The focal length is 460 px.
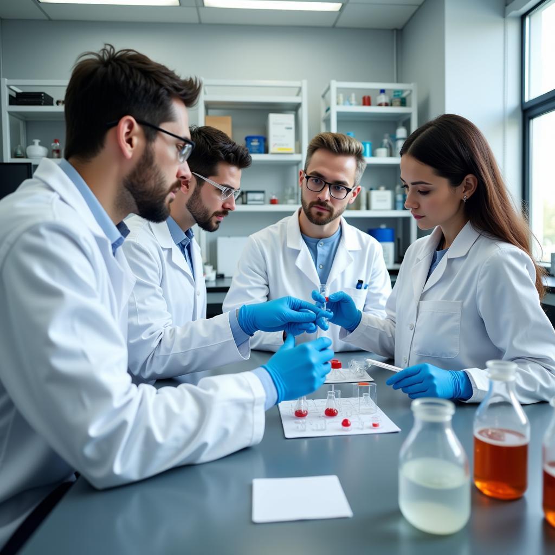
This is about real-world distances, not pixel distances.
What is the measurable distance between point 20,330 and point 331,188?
1595 mm

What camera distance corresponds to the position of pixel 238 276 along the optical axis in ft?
7.06

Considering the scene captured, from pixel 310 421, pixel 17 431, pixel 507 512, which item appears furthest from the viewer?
pixel 310 421

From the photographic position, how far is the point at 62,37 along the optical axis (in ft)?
12.1

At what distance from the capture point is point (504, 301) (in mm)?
1199

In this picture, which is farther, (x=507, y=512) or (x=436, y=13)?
(x=436, y=13)

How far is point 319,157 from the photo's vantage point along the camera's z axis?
214cm

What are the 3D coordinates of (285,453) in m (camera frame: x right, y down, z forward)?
(0.02, 0.35, 0.91)

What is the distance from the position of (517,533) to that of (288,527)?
327mm

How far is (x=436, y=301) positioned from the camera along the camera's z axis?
4.51ft

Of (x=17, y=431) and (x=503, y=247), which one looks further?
(x=503, y=247)

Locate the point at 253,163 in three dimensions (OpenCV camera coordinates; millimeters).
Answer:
(-191, -923, 3725)

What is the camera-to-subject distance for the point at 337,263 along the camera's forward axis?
213cm

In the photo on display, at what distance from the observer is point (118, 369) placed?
80 centimetres

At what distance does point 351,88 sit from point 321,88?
266mm

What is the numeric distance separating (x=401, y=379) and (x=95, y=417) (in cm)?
73

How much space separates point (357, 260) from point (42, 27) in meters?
3.31

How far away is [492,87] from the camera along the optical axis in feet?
10.5

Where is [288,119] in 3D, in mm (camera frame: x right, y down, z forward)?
(83, -1177, 3428)

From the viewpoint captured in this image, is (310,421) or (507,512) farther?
(310,421)

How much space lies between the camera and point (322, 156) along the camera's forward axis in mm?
2131

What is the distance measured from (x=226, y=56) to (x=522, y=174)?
2476mm

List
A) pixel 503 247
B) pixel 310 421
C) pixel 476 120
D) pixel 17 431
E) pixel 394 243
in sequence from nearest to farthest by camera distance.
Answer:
pixel 17 431, pixel 310 421, pixel 503 247, pixel 476 120, pixel 394 243
